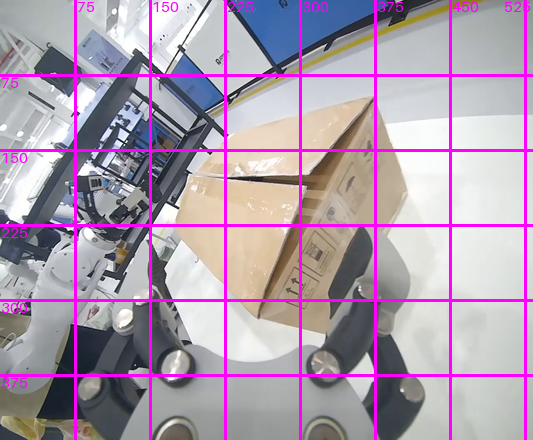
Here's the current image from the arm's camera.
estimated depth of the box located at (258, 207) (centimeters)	21
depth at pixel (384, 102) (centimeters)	123
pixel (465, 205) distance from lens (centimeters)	23
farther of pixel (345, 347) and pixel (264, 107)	pixel (264, 107)
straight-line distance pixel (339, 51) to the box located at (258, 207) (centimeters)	253
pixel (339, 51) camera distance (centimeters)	192
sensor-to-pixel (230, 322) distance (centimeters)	40
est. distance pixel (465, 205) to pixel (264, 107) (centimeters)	262
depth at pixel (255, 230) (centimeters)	20
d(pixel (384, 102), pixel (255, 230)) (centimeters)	150
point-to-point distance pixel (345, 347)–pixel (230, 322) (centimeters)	39
